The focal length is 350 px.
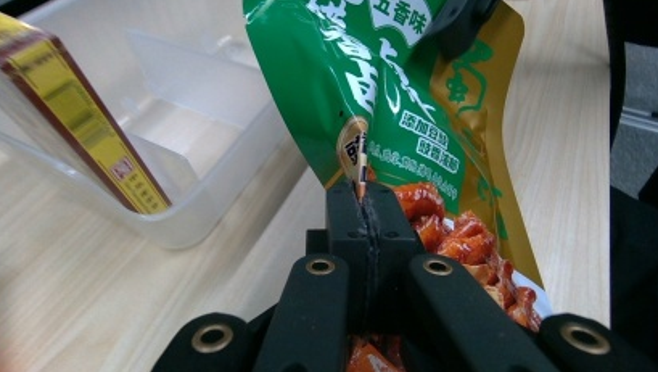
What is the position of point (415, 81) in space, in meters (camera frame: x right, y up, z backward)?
(0.038, 0.045, -0.152)

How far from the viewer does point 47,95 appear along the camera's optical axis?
0.14m

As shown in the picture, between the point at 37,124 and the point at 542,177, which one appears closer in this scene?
the point at 37,124

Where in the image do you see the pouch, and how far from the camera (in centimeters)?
(388, 84), 13.6 centimeters

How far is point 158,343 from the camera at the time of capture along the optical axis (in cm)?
18.5

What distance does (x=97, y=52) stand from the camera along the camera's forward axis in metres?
0.25

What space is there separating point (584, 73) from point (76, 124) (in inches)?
15.26

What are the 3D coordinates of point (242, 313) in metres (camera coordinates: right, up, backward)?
(-0.048, -0.071, -0.194)

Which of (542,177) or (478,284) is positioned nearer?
(478,284)

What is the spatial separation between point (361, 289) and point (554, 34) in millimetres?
392

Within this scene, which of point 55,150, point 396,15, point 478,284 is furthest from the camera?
point 55,150

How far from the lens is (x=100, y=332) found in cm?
18.8

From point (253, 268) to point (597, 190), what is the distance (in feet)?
0.78

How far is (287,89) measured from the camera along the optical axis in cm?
12.3

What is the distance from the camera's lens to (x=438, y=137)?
0.493 feet

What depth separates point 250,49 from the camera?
34.5 cm

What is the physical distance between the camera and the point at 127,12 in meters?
0.26

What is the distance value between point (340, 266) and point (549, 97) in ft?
1.00
